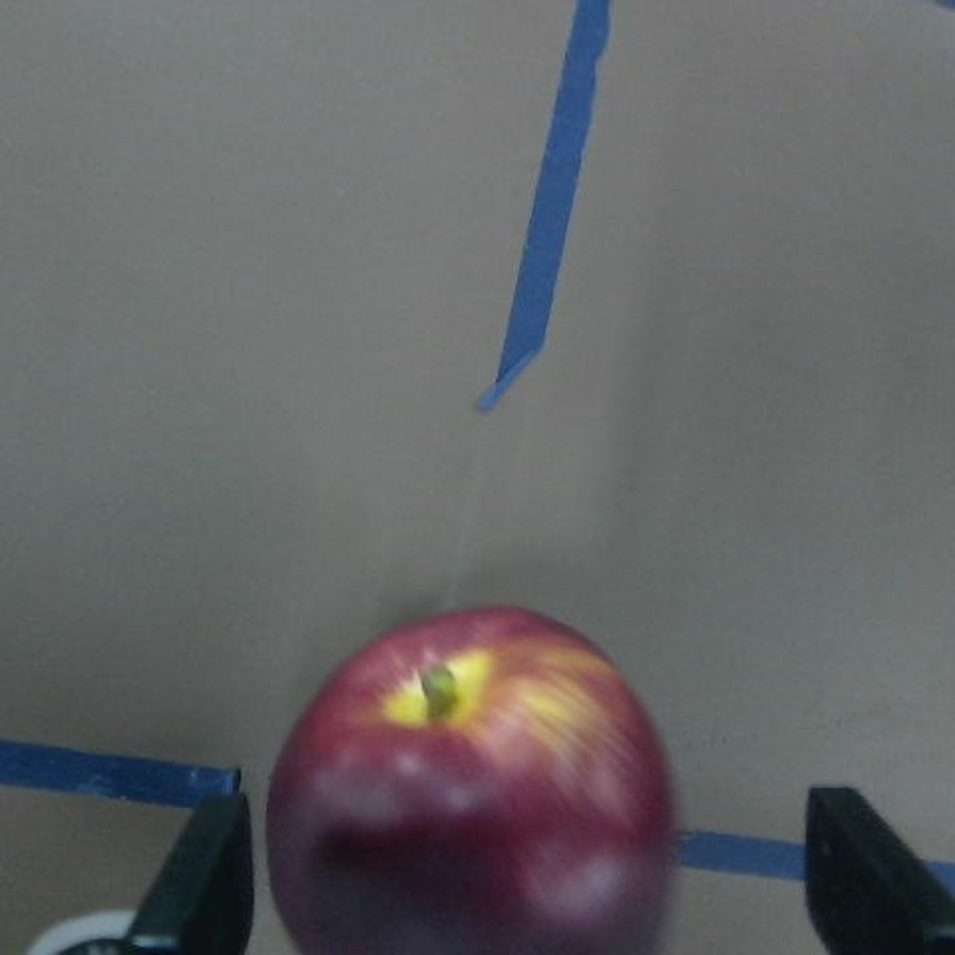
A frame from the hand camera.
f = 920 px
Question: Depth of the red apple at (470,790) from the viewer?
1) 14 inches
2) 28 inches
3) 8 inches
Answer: 3

